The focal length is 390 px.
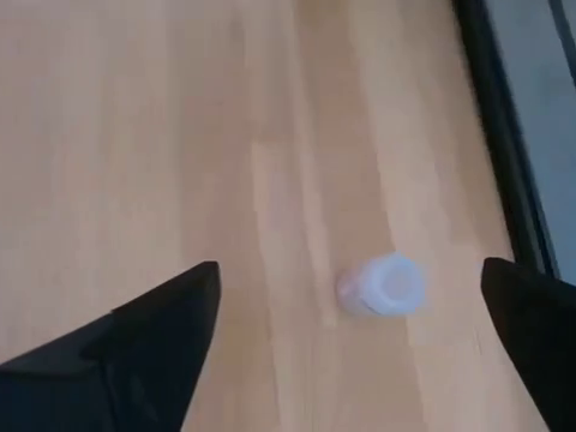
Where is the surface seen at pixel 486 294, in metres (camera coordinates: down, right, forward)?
(0.022, 0.055, 0.104)

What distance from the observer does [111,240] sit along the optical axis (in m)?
0.242

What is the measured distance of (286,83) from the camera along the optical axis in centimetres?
28.7

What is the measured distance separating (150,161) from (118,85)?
5.6 centimetres

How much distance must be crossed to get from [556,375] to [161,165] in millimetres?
237

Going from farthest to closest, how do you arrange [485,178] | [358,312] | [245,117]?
[485,178] > [245,117] > [358,312]

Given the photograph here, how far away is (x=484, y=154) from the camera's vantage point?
0.305 metres

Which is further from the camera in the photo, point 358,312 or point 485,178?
point 485,178

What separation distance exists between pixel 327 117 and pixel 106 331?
0.244 meters

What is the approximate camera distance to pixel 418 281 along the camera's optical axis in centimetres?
20.7

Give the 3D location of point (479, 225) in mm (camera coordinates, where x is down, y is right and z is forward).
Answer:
(7, 148, 290)

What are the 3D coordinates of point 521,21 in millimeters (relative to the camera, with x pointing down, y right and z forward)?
(-182, 218, 345)

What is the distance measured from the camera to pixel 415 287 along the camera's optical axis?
8.12 inches

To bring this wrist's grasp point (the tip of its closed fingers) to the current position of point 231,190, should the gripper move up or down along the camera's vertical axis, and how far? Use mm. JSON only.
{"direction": "up", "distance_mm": 36}

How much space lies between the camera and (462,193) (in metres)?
0.293

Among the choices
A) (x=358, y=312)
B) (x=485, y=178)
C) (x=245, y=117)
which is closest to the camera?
(x=358, y=312)

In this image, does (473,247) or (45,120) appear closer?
(45,120)

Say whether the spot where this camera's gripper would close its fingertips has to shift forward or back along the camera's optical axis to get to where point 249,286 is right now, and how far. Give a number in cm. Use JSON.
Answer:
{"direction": "forward", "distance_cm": 14.3}

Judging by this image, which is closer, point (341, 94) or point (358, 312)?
point (358, 312)

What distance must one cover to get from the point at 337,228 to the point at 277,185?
5.1 cm

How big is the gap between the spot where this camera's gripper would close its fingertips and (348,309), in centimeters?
15.7

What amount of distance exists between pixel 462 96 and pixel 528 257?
140 mm

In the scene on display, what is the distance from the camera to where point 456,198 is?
291 mm

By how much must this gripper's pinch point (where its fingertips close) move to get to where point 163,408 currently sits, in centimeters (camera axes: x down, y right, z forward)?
(2.0, -4.4, -2.9)

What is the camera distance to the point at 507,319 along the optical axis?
0.092 meters

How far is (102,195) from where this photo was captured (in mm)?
248

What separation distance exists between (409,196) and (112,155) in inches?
8.06
